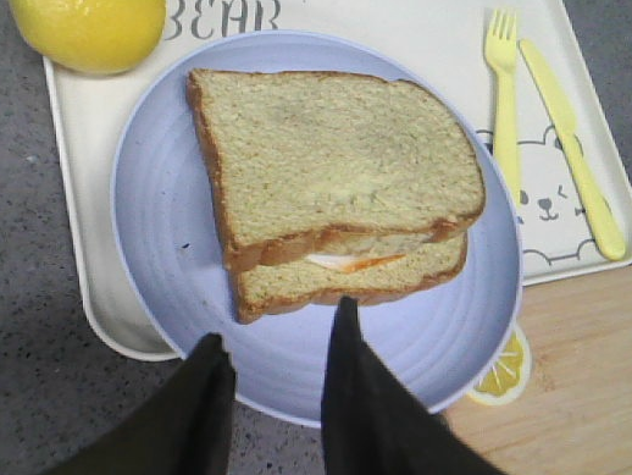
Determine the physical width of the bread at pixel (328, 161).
0.136 m

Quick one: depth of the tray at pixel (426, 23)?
0.425 m

